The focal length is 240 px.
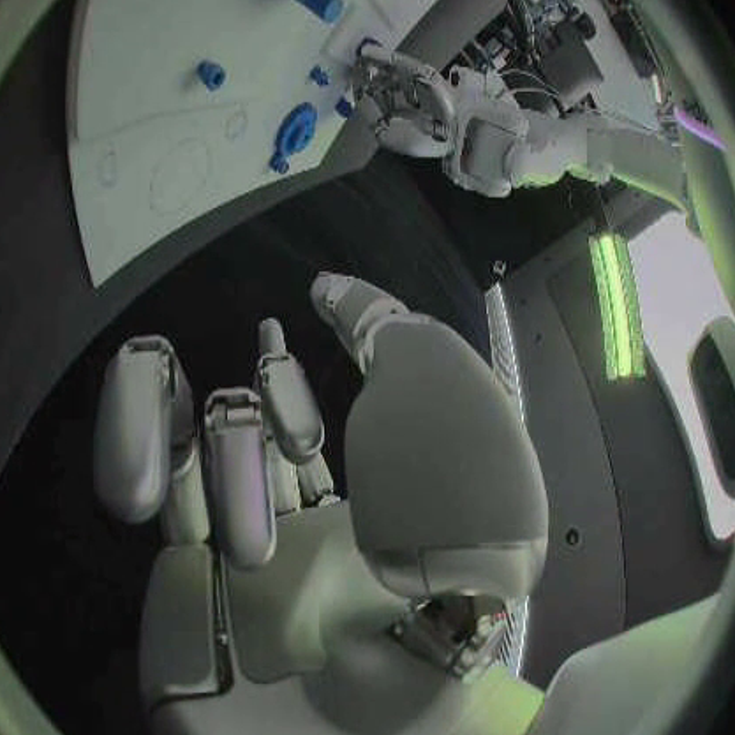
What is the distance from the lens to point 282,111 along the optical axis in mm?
182

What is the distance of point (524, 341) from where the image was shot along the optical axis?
2170mm

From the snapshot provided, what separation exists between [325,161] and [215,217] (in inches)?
10.77

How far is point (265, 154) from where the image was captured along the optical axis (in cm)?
21.5

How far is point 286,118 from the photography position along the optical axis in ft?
0.640

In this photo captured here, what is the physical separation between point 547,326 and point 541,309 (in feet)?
0.798

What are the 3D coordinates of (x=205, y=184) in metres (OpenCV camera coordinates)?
(-0.150, -0.141, 0.164)

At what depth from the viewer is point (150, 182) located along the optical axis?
104 millimetres

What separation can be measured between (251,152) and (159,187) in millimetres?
111

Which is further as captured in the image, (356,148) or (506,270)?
(506,270)

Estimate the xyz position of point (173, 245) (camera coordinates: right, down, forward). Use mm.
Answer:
(-209, -108, 190)

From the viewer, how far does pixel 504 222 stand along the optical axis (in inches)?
99.64

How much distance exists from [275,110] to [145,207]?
147 mm

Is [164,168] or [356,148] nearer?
[164,168]

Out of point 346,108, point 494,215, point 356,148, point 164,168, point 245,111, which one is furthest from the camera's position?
point 494,215

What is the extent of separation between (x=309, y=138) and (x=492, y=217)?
3.093 m

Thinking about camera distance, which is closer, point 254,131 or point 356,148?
point 254,131

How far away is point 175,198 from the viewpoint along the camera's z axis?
0.459 ft

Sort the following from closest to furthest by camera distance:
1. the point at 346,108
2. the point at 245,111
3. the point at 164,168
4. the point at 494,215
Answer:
the point at 164,168, the point at 245,111, the point at 346,108, the point at 494,215

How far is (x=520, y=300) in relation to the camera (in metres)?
2.478

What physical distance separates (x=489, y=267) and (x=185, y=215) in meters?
3.313

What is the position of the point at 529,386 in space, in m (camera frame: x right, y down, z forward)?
(1.478, 0.139, 1.891)

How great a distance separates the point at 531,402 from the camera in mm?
1805
